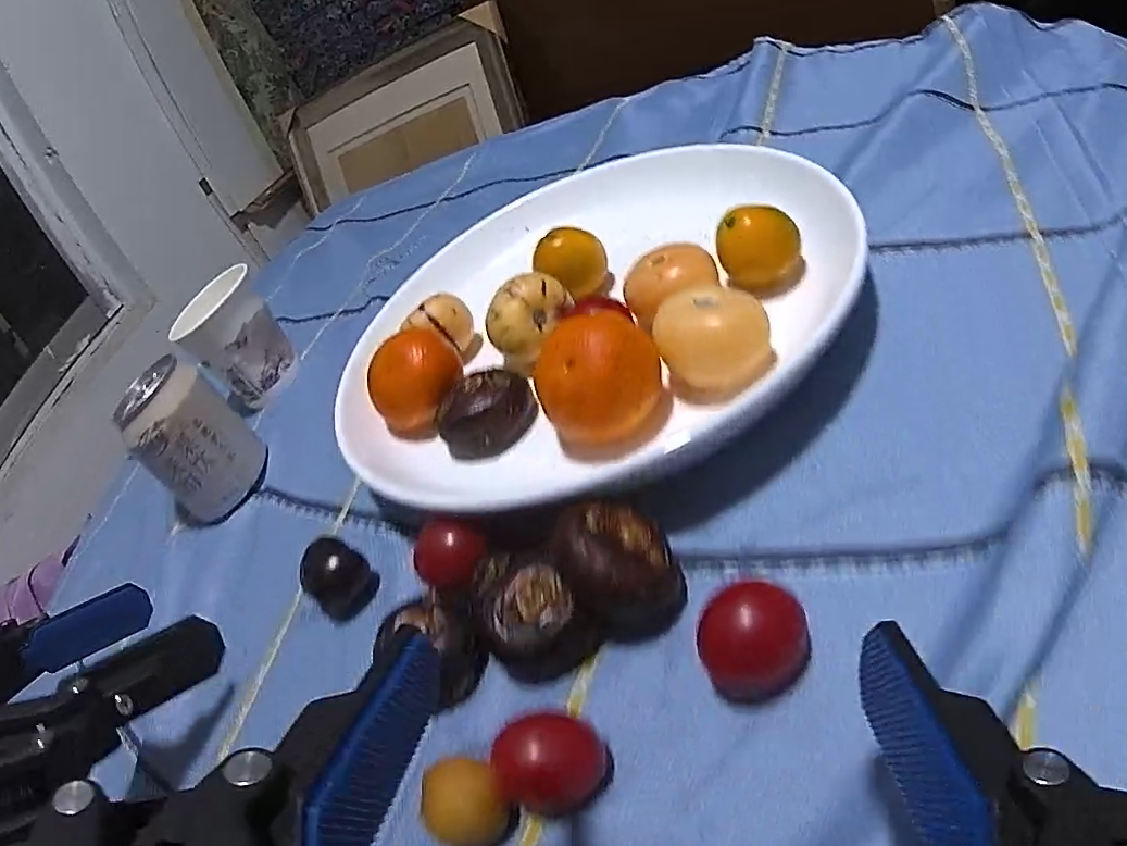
If the paper cup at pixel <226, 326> is struck on the side facing away from the dark purple fruit at pixel <613, 558>, which way does it get knocked from the camera's view, right or left?
Answer:
right
Comparing closeness to the camera, which of these claims is a mistake: the paper cup is nearer or the tomato at pixel <752, 636> is nearer?
Answer:
the paper cup is nearer
Would you need to subtract from the paper cup's x-coordinate to reach the centre's x?
Answer:
no
If the camera pans steadily, which direction, left or right, keeps the tomato at pixel <752, 636> in view the longest?
Answer:
right
Would the tomato at pixel <752, 636> have to move leftward in the picture to reach its centre?
Answer:
yes
